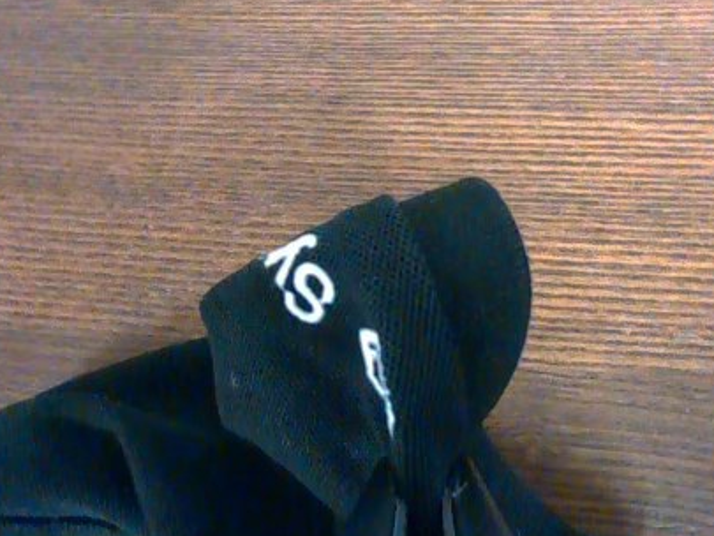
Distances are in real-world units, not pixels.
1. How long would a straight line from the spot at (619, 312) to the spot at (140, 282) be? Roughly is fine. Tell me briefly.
~118 mm
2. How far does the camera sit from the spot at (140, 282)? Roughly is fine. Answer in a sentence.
I'd say 154 mm.
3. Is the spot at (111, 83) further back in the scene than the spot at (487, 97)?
Yes
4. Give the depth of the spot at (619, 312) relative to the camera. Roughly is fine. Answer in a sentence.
I'd say 123 mm.
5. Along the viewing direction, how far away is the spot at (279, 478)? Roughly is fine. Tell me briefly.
Maybe 139 mm.
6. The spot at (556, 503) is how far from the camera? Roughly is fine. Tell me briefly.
About 121 mm from the camera.
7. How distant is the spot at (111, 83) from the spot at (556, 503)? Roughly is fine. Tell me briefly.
About 156 mm, straight-line.
